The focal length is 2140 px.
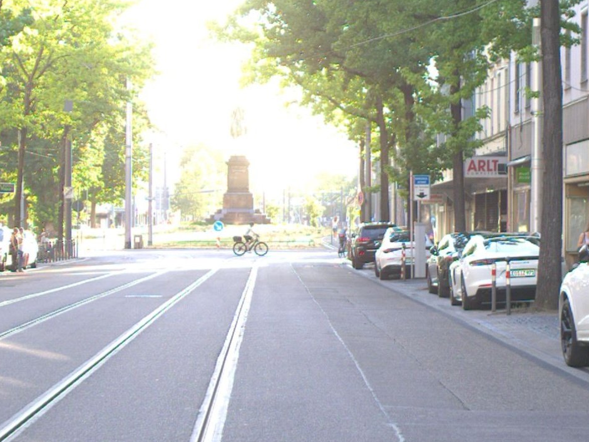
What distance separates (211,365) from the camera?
893 inches

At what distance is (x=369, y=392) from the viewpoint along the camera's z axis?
1923 cm

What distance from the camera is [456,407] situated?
1808 centimetres

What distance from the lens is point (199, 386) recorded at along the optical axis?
1991 cm

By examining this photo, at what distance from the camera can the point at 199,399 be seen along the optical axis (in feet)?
60.5

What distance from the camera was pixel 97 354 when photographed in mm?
24668

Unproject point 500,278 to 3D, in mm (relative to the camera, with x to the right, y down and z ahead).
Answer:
(3730, 1039, 38829)

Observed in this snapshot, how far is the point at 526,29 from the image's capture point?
173ft

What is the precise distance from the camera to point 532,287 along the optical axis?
38668 mm

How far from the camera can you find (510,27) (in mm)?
50059
